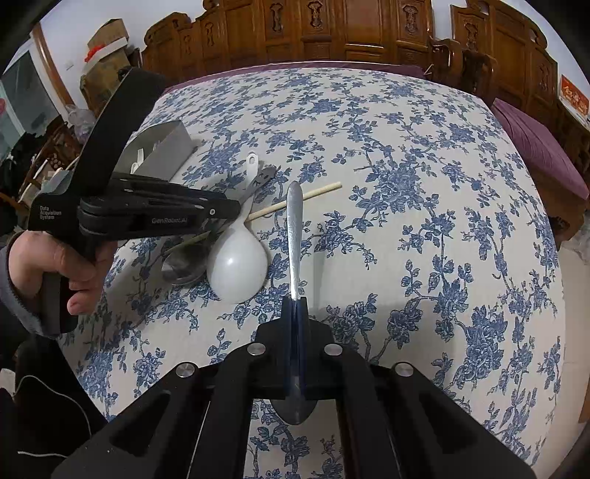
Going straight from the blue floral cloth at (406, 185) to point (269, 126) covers 21.7 centimeters.
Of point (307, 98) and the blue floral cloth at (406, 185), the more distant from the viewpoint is point (307, 98).
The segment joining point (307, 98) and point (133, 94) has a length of 34.7 centimeters.
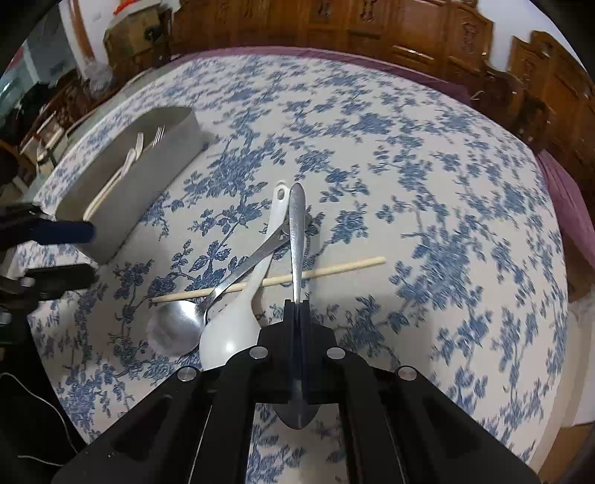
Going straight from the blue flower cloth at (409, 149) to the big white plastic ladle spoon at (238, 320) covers 26.6 centimeters.
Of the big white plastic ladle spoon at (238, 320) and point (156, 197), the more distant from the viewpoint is point (156, 197).
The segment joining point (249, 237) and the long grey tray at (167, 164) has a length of 13.6 centimeters.
